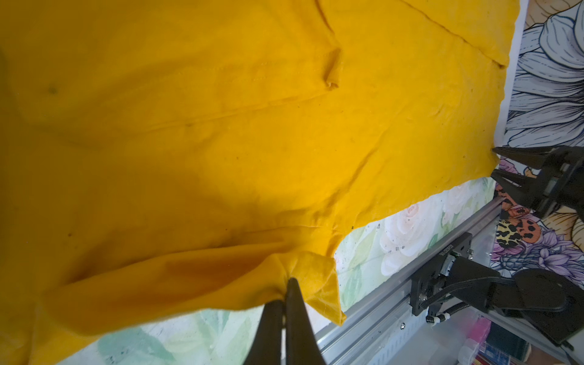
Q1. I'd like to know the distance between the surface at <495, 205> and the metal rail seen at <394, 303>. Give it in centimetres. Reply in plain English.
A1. That's roughly 40.8 cm.

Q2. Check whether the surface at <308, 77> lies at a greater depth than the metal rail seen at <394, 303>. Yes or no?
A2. No

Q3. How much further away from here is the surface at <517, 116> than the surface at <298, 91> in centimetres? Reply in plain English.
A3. Around 32.6 cm, I think.

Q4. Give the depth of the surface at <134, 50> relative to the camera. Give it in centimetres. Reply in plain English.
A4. Depth: 8.9 cm.

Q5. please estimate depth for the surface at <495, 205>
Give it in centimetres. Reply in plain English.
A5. The camera is 48.8 cm from the surface at <495, 205>.

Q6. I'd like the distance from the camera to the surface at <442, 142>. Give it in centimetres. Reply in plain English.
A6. It's 27.7 cm away.

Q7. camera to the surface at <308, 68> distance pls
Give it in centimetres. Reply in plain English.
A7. Somewhere near 14.4 cm.

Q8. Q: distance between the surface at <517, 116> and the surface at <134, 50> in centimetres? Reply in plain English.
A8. Around 71.3 cm, point to point.

